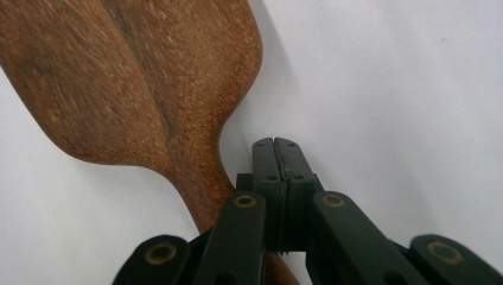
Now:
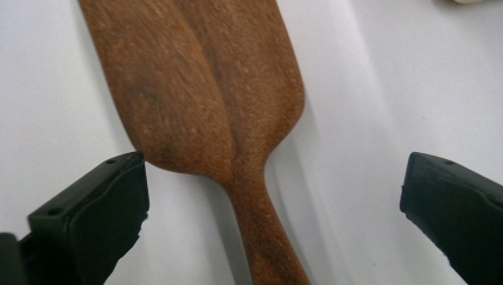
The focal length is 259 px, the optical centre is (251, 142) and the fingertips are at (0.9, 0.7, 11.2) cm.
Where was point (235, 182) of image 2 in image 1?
[177, 169]
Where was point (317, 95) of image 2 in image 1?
[288, 31]
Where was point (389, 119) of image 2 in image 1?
[394, 51]
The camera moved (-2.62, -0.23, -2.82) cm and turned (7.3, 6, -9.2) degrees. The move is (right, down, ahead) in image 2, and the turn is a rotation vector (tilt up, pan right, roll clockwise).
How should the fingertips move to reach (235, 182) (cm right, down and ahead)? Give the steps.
Same point in image 1: (177, 169)
Lens distortion: small
Corrected for the turn = (177, 169) rotated by (-7.3, -6, 9.2) degrees = (139, 189)
Parallax in x = 139 − 235 = -96 px
Pixels from centre = 139 − 251 = -112 px
Depth = (focal length × move right − pixels from centre × move ahead) ÷ parallax = (259 × (-2.62) − (-112) × (-2.82)) ÷ (-96) = (-678.58 − 315.84) ÷ (-96) = -994.42 ÷ (-96) = 10.4 cm
Right of the camera = (x − centre x) × depth ÷ focal length = (235 − 251) × 10.4 ÷ 259 = -0.6 cm
Down from the camera = (y − centre y) × depth ÷ focal length = (182 − 142) × 10.4 ÷ 259 = 1.6 cm
From the fingertips = (right, down, depth) − fingertips = (-0.6, 1.6, 10.4) − (0.9, 0.7, 11.2) = (-1.5, 0.9, -0.8) cm
Between the fingers? yes
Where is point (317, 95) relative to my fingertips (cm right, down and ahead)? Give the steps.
Same point in image 1: (288, 31)
Lens distortion: small
Corrected for the turn = (288, 31) rotated by (-7.3, -6, 9.2) degrees = (273, 74)
Parallax in x = 273 − 317 = -44 px
Pixels from centre = 273 − 251 = 22 px
Depth = (focal length × move right − pixels from centre × move ahead) ÷ parallax = (259 × (-2.62) − 22 × (-2.82)) ÷ (-44) = (-678.58 − (-62.04)) ÷ (-44) = -616.54 ÷ (-44) = 14.0 cm
Right of the camera = (x − centre x) × depth ÷ focal length = (317 − 251) × 14.0 ÷ 259 = 3.6 cm
Down from the camera = (y − centre y) × depth ÷ focal length = (95 − 142) × 14.0 ÷ 259 = -2.5 cm
From the fingertips = (right, down, depth) − fingertips = (3.6, -2.5, 14.0) − (0.9, 0.7, 11.2) = (2.7, -3.2, 2.8) cm
Between the fingers? no
